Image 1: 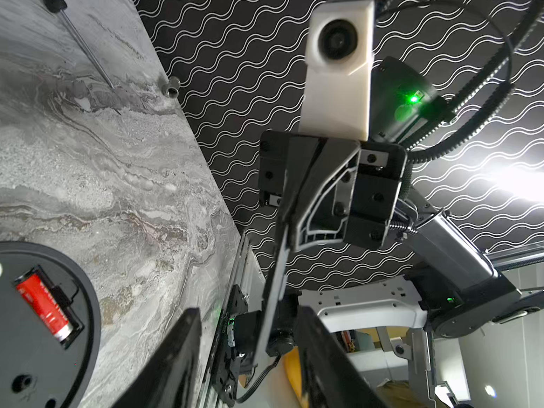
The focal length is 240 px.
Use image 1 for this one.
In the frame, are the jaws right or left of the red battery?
right
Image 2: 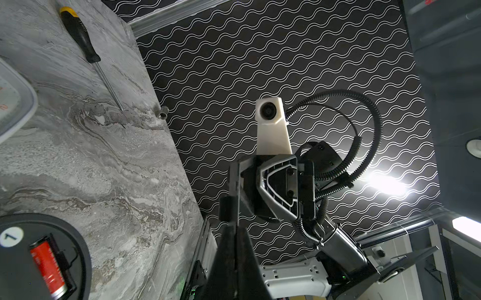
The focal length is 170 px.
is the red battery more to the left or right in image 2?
left
